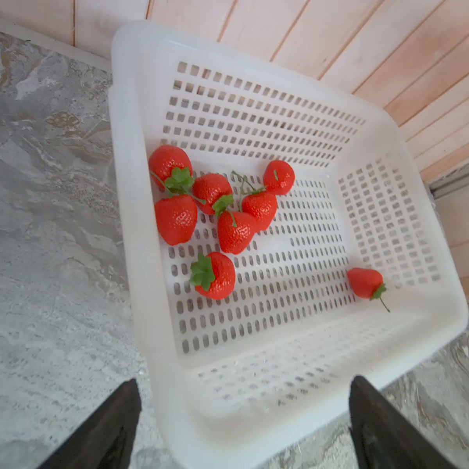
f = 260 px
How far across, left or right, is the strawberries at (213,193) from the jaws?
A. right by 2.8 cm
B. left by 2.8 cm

B

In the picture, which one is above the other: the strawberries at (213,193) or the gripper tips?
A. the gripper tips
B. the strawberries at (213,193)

B

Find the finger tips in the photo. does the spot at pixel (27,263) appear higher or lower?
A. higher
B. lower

A

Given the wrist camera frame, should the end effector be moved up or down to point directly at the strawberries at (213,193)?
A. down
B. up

B

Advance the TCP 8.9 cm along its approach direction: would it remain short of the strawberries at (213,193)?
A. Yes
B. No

A

